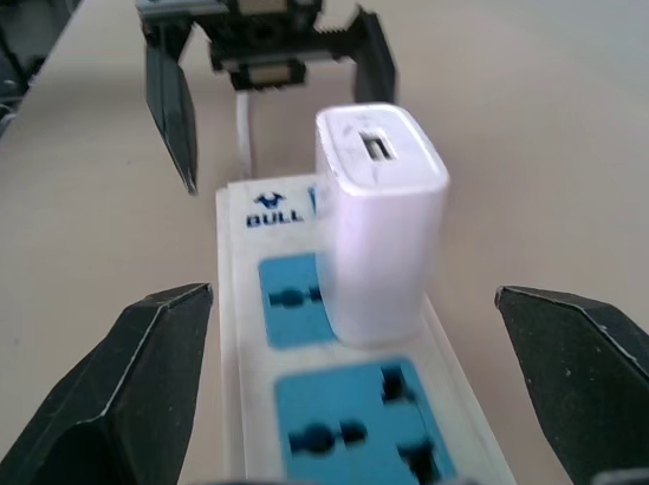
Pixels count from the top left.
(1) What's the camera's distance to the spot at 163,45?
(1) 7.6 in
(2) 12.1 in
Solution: (1)
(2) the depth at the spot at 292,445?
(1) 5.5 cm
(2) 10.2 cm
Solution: (2)
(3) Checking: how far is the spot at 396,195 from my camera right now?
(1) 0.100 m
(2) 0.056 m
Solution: (1)
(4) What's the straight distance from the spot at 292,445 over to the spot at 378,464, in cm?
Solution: 1.9 cm
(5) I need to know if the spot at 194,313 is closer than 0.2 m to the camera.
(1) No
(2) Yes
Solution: (2)
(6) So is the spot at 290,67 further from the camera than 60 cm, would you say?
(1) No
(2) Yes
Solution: (1)
